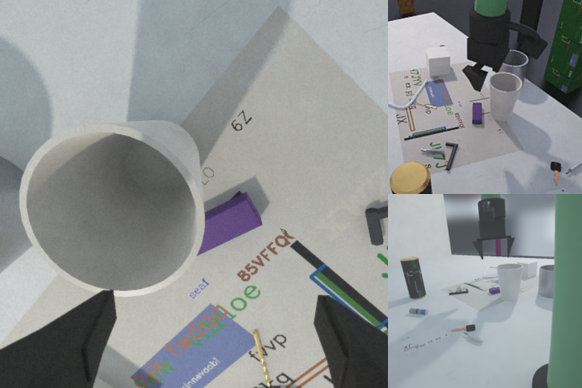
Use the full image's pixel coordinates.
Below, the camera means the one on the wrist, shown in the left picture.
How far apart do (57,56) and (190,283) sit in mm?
185

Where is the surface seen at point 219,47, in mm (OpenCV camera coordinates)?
(16, -89, 199)

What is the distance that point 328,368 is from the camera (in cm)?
27.5

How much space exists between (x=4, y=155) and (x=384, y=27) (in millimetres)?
260

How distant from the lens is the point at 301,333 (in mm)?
265

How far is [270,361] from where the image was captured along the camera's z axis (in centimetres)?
27.8

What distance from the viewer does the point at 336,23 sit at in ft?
0.615

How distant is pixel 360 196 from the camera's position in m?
0.220

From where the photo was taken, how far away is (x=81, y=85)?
0.709ft

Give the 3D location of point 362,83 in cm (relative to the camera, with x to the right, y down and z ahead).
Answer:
(10.4, -6.8, 19.6)

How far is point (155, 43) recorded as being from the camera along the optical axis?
202 mm

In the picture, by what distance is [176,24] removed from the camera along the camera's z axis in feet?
0.648

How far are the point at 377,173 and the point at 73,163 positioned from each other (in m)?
0.188

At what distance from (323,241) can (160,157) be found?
13.2 centimetres

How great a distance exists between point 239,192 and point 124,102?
9.7 cm

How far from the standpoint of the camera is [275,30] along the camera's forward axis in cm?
19.2

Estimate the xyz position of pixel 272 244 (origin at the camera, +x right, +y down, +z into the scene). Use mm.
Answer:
(58, 37, 240)
